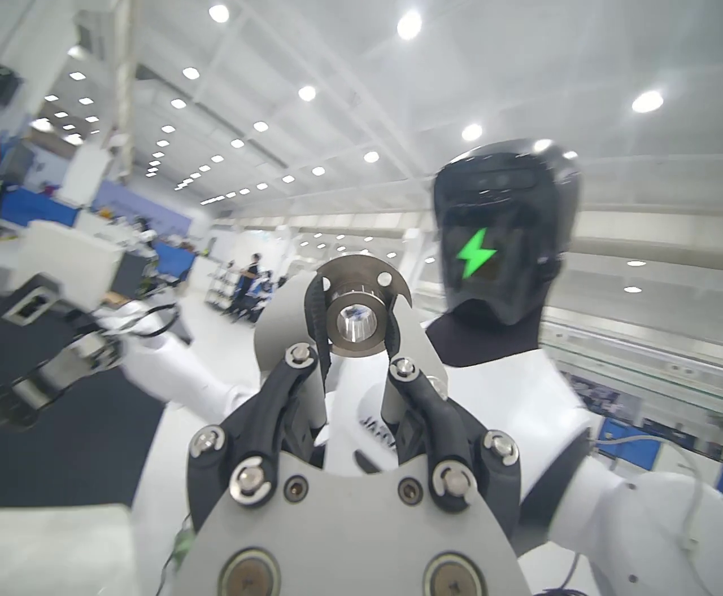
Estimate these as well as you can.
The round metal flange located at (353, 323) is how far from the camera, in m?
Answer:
0.143 m from the camera.
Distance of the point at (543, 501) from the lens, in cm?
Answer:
23.1 cm from the camera.
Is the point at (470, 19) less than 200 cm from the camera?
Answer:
no
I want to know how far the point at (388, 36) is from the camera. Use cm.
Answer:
The depth is 344.3 cm.
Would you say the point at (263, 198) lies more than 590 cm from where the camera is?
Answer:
yes
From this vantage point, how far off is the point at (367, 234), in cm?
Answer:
That's 793.2 cm.
